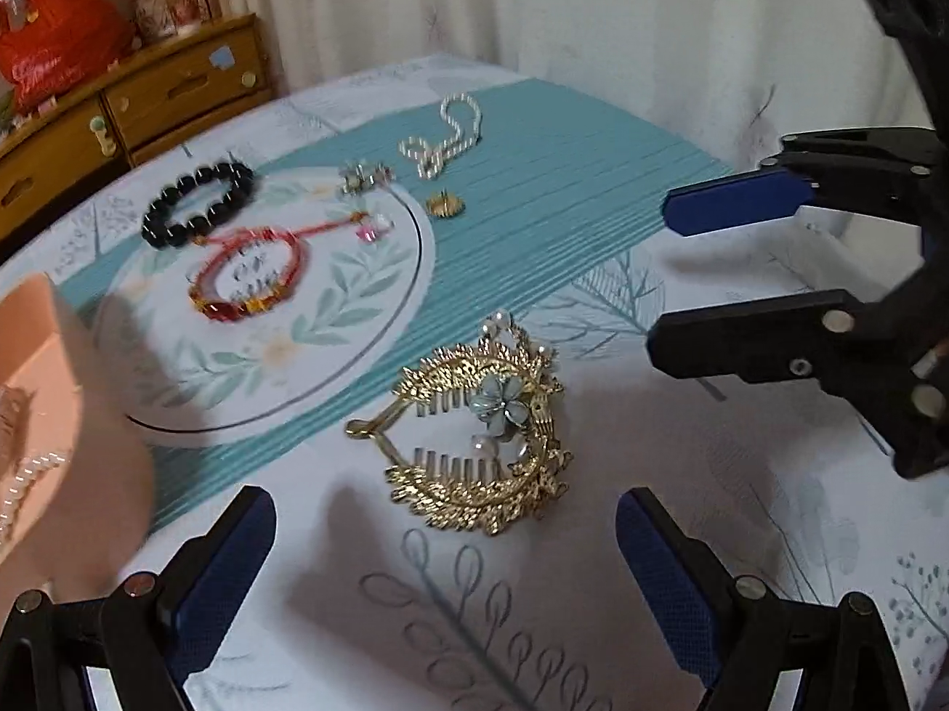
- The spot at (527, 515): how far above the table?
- Approximately 0.0 cm.
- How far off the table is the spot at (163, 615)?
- Approximately 6.7 cm.
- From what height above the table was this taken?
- Approximately 13.9 cm.
